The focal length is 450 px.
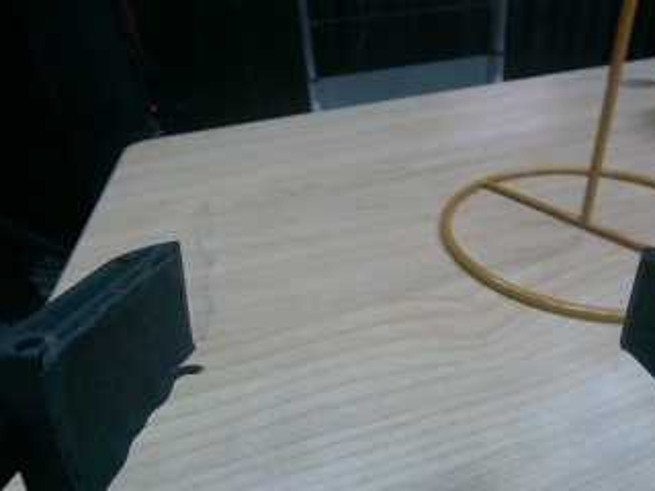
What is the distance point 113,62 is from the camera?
3.873 ft

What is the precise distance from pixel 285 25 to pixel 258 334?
1548mm

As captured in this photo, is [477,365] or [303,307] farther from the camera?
[303,307]

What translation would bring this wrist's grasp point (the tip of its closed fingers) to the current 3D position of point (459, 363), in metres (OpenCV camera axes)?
(0.033, 0.039, 0.060)

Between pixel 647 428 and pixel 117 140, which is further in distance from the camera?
pixel 117 140

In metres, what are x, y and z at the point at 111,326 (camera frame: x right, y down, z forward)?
(-0.032, 0.012, 0.069)

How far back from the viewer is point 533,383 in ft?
0.521

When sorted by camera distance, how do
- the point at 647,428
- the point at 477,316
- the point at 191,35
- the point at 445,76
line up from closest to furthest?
the point at 647,428
the point at 477,316
the point at 191,35
the point at 445,76

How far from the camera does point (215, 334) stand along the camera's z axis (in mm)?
208

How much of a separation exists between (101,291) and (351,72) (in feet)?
5.981

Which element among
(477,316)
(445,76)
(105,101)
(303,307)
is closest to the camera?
(477,316)

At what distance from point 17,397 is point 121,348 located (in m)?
0.015

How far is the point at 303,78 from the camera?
164.3 centimetres

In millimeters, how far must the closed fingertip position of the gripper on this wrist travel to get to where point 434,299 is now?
101

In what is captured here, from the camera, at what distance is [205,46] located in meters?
1.590

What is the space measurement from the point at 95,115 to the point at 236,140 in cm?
96.1

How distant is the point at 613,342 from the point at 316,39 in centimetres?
167.5

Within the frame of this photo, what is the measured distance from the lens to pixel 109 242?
299 mm

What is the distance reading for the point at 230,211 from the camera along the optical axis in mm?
316

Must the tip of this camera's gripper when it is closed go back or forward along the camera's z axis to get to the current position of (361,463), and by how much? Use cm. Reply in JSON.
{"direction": "forward", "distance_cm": 3.1}

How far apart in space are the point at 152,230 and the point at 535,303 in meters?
0.241

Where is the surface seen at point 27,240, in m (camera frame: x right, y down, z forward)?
(-0.778, -0.013, 1.220)

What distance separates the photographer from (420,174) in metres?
0.329

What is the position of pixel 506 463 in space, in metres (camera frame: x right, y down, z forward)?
(0.057, 0.069, 0.135)

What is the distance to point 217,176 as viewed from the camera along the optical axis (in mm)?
375

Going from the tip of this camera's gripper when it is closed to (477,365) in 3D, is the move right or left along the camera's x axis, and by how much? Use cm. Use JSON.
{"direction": "right", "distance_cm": 4.0}

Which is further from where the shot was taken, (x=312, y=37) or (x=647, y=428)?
(x=312, y=37)
